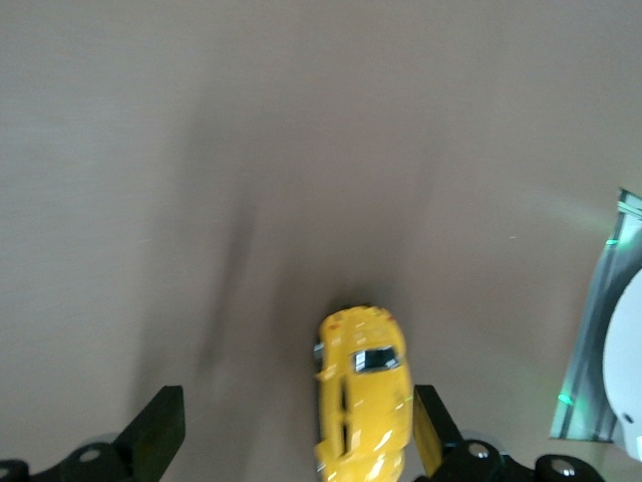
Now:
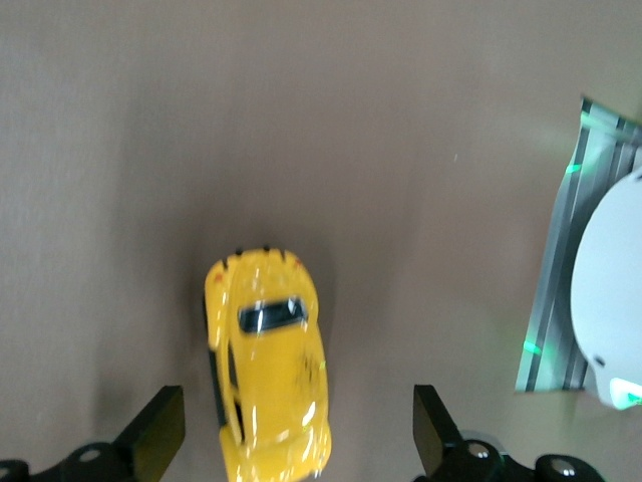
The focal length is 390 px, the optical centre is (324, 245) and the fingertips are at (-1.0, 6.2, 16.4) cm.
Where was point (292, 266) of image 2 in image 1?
[388, 321]
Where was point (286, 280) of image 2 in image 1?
[384, 332]
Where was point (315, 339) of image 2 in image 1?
[405, 380]
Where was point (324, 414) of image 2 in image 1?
[408, 438]
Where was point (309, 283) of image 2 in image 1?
[400, 335]
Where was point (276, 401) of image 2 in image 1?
[375, 425]
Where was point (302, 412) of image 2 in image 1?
[392, 435]
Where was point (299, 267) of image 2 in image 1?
[393, 322]
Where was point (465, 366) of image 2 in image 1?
[509, 410]
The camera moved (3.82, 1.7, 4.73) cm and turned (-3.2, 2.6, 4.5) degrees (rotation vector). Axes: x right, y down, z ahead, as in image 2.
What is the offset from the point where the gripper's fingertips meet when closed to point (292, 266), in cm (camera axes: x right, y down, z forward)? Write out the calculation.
Same point in image 1: (388, 321)
Lens distortion: small
With the camera's turn undone = (388, 321) rotated by (3.2, -2.6, -4.5) degrees = (374, 294)
Shift in x = 374 - 292 = 82 px
Pixels from centre = 374 - 324 = 50 px
Depth = (focal length * move right - pixels from centre * move ahead) / shift = (390 * 3.82 - 50 * 4.73) / 82 = (1489.8 - 236.5) / 82 = 1253.3 / 82 = 15.3 cm
Right of the camera = (x - centre x) * depth / focal length = (292 - 324) * 15.3 / 390 = -1.3 cm
Down from the camera = (y - centre y) * depth / focal length = (266 - 245) * 15.3 / 390 = 0.8 cm
From the fingertips = (right, down, depth) - fingertips = (-1.3, 0.8, 15.3) - (-1.0, 6.2, 16.4) = (-0.3, -5.4, -1.1) cm
Between the fingers? no
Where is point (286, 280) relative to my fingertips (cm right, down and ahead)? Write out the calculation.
Same point in image 1: (384, 332)
Lens distortion: small
With the camera's turn undone = (384, 332) rotated by (3.2, -2.6, -4.5) degrees = (371, 305)
Shift in x = 371 - 286 = 85 px
Pixels from centre = 371 - 324 = 47 px
Depth = (focal length * move right - pixels from centre * move ahead) / shift = (390 * 3.82 - 47 * 4.73) / 85 = (1489.8 - 222.31) / 85 = 1267.49 / 85 = 14.9 cm
Right of the camera = (x - centre x) * depth / focal length = (286 - 324) * 14.9 / 390 = -1.5 cm
Down from the camera = (y - centre y) * depth / focal length = (280 - 245) * 14.9 / 390 = 1.3 cm
From the fingertips = (right, down, depth) - fingertips = (-1.5, 1.3, 14.9) - (-1.0, 6.2, 16.4) = (-0.5, -4.9, -1.5) cm
Between the fingers? no
